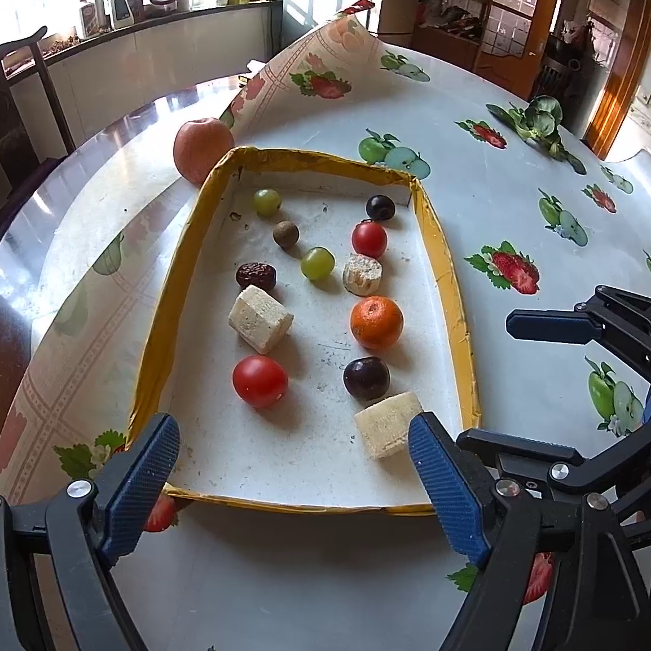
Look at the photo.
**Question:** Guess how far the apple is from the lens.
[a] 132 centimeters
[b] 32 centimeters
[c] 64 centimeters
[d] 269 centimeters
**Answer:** b

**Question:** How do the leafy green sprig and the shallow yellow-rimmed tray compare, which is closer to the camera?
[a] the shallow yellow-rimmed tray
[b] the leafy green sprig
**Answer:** a

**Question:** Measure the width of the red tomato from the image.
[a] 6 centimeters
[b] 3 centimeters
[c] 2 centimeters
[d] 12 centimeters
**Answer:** b

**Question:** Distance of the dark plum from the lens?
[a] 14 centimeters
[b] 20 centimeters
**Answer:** b

